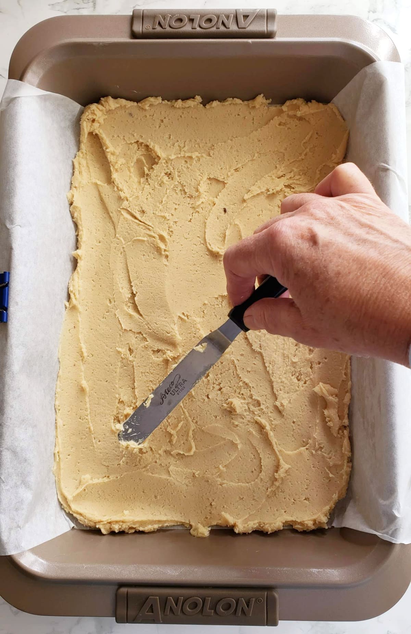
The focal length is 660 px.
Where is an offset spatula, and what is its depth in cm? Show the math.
Location: (192, 368)
Edge pixels: (123, 442), (275, 279)
Apparent size = sqrt((275 - 123)^2 + (442 - 279)^2) = 223 px
True size: about 15.5 cm
Distance = focal length * true size / apparent size = 660 * 15.5 / 223 = 45.9 cm
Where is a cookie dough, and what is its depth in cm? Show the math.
Location: (172, 305)
Edge pixels: (185, 102), (201, 533)
Apparent size = sqrt((201 - 185)^2 + (533 - 102)^2) = 431 px
True size: about 33.7 cm
Distance = focal length * true size / apparent size = 660 * 33.7 / 431 = 51.6 cm
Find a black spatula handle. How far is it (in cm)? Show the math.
Location: (254, 296)
Edge pixels: (232, 321), (277, 280)
Apparent size = sqrt((277 - 232)^2 + (321 - 280)^2) = 61 px
True size: about 3.9 cm
Distance = focal length * true size / apparent size = 660 * 3.9 / 61 = 42.2 cm
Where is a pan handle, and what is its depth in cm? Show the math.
Location: (204, 23)
Edge pixels: (131, 24), (276, 23)
Apparent size = sqrt((276 - 131)^2 + (24 - 23)^2) = 145 px
True size: about 10.3 cm
Distance = focal length * true size / apparent size = 660 * 10.3 / 145 = 46.9 cm
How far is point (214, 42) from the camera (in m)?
0.473
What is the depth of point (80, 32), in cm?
47.6
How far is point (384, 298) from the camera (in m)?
0.343
